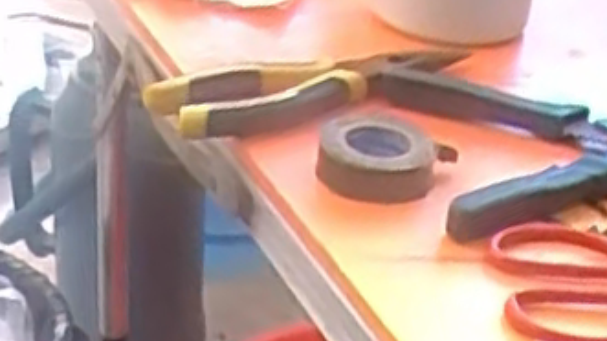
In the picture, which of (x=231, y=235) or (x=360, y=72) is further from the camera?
(x=231, y=235)

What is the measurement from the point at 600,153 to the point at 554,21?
0.161 metres

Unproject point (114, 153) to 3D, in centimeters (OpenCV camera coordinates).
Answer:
(-14.9, -1.4, 89.4)

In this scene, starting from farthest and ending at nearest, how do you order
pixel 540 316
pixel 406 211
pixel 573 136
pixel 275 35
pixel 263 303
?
1. pixel 263 303
2. pixel 275 35
3. pixel 573 136
4. pixel 406 211
5. pixel 540 316

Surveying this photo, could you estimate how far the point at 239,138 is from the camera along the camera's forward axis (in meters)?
0.555

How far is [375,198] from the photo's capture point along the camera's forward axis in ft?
1.673

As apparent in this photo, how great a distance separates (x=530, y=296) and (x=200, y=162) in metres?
0.190

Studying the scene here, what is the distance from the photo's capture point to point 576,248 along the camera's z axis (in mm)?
477

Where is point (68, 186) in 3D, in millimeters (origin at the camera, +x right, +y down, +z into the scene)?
(-214, 14, 1033)

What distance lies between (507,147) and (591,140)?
42 mm

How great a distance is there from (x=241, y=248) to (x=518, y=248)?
0.875 metres

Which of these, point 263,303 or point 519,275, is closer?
point 519,275

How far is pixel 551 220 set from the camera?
493 mm

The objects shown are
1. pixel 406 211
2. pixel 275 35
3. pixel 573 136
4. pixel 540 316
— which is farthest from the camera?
pixel 275 35

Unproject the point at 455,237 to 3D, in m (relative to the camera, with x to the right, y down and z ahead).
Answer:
(0.066, 0.029, 0.488)

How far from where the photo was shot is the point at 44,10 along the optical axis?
6.569 ft

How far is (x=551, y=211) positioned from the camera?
0.499 m

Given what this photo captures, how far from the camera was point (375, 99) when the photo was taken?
578 millimetres

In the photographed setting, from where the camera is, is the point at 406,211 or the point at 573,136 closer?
the point at 406,211

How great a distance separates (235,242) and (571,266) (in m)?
0.881

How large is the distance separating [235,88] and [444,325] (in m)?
0.186

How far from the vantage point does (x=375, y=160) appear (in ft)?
1.679

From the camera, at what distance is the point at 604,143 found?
1.800ft
